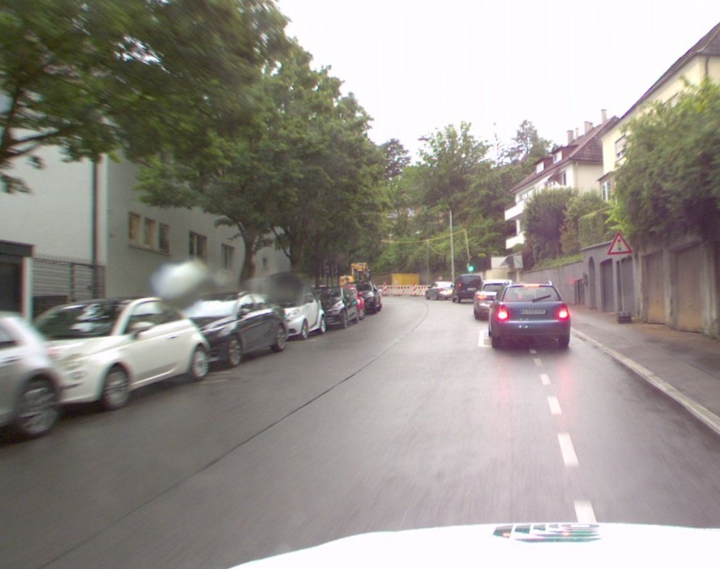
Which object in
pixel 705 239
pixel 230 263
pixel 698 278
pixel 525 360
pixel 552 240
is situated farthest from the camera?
pixel 552 240

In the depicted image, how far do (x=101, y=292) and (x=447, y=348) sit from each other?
11.8m

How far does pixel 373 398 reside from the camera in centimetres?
863

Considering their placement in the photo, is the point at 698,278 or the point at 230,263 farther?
the point at 230,263

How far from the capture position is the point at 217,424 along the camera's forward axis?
786 centimetres

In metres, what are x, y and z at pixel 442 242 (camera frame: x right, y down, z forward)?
(9.36, -4.51, 71.18)

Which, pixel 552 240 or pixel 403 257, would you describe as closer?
pixel 552 240

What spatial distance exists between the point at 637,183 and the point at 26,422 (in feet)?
41.6

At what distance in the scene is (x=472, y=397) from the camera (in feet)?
27.1

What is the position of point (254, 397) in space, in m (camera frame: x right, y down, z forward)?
(-1.29, 1.52, 9.60)

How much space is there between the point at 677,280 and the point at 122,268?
1686cm

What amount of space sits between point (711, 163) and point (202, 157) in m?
10.3

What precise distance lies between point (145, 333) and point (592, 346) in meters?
8.39

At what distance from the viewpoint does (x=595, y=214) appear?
29479mm

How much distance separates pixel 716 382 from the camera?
25.5 ft

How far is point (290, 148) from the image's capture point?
2049cm

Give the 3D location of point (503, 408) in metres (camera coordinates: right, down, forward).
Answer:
(1.69, 1.43, 7.44)

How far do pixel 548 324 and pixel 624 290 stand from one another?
7.49m

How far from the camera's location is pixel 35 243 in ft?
72.7

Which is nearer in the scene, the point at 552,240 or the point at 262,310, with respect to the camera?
the point at 262,310

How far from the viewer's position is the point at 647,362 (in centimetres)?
1018

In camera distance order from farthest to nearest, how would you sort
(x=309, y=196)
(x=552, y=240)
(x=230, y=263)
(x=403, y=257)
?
(x=403, y=257) → (x=552, y=240) → (x=230, y=263) → (x=309, y=196)

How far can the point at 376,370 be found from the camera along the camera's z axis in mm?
11177
